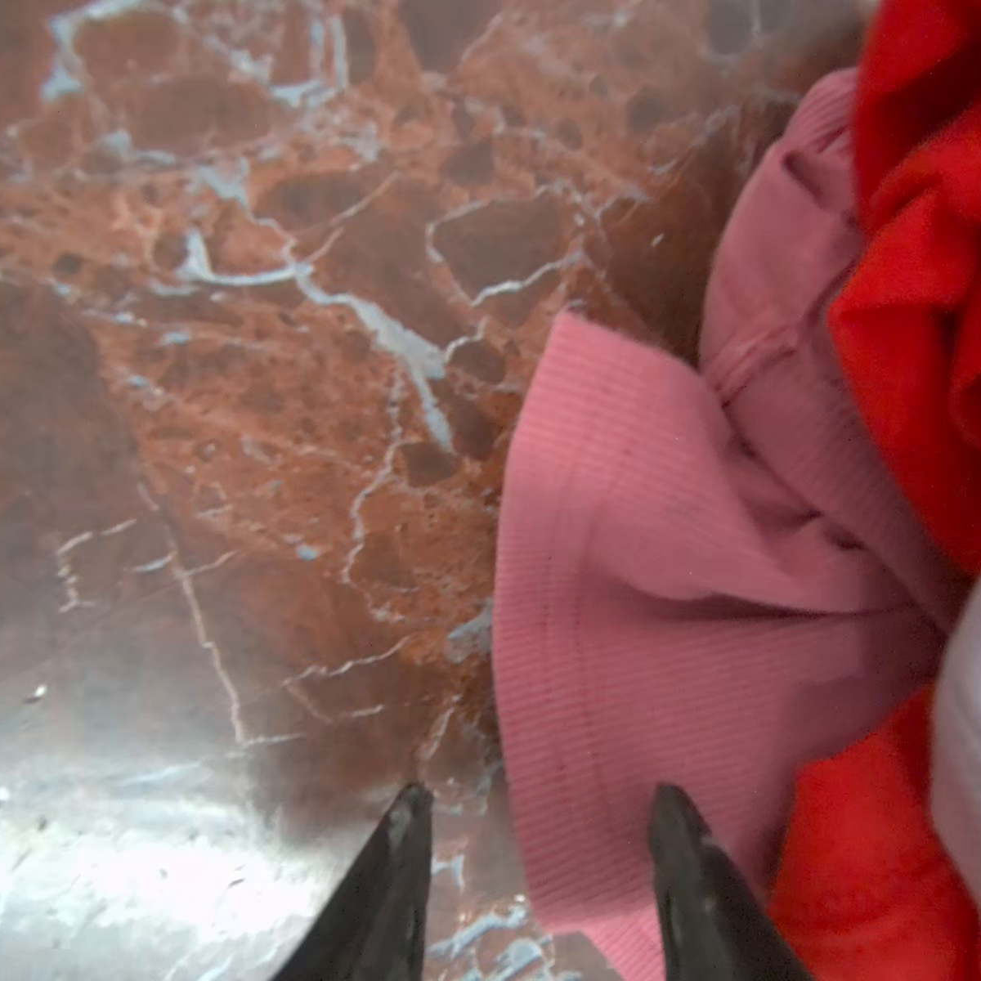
hand-frame displacement to the red cloth located at (874, 914) (metres; count right and down and forward as positive) ... 0.05, 0.00, -0.02
gripper-frame in-plane fingertip move to the pale lilac-pink cloth located at (727, 587) (metres; use signs: + is right and down) ... 0.03, -0.03
depth to the pale lilac-pink cloth located at (727, 587) (metres) ... 0.09
